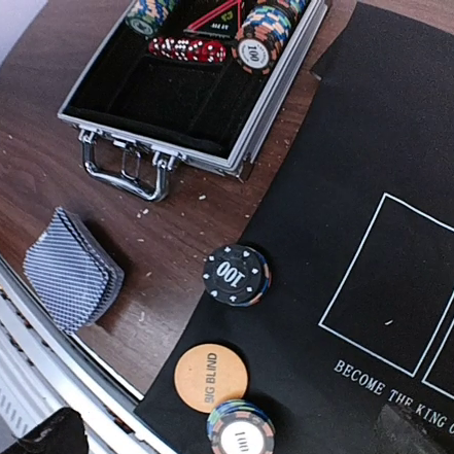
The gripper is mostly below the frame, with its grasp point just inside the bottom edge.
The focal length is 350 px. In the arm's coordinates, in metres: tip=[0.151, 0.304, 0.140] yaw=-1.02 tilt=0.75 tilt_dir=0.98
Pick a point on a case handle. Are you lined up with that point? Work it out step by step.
Case handle: at (126, 182)
Where the gripper would land, going straight down: (304, 378)
Gap right in the picture ≈ -0.135 m
Gap up in the picture ≈ 0.152 m
Picture right, in the arm's axes = (cos(yaw), sin(yaw)) = (cos(-1.02), sin(-1.02)) = (0.523, -0.852)
Picture up, in the arm's axes = (-sin(yaw), cos(yaw)) = (0.852, 0.523)
Move = gap right × picture right + gap up × picture up = -0.135 × (0.523, -0.852) + 0.152 × (0.852, 0.523) = (0.059, 0.195) m
Goal = tip + move = (0.151, 0.304) + (0.059, 0.195) = (0.210, 0.499) m
Distance to move = √(0.059² + 0.195²) = 0.204 m
Lined up (within 0.02 m)? 0.204 ≥ 0.02, so no
